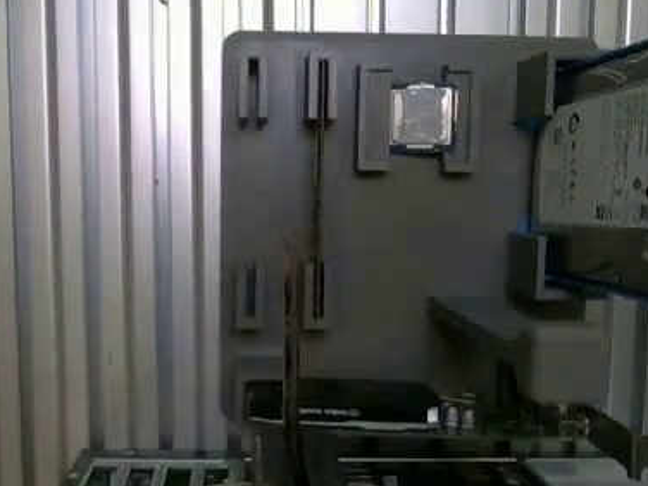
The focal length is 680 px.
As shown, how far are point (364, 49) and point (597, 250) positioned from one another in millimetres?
156

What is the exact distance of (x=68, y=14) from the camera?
358mm

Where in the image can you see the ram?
[292, 361]

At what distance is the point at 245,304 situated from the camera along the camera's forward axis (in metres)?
0.36

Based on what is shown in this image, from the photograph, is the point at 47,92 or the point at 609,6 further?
the point at 609,6

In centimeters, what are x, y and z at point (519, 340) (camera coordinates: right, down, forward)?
(7.4, 3.7, 26.8)

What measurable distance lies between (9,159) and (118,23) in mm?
95

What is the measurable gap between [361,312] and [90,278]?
0.500 ft

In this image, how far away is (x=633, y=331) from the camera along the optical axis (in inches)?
16.33

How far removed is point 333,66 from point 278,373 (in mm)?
159

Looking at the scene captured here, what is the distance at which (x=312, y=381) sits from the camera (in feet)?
1.14

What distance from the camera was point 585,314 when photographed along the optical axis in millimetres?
407

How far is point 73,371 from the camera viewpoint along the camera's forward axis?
37.1 cm

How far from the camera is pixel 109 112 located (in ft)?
1.20

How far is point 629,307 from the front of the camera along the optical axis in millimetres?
413

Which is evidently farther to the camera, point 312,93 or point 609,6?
point 609,6

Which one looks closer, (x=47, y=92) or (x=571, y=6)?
(x=47, y=92)

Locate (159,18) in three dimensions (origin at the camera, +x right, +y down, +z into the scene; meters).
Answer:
(-0.090, -0.122, 0.365)
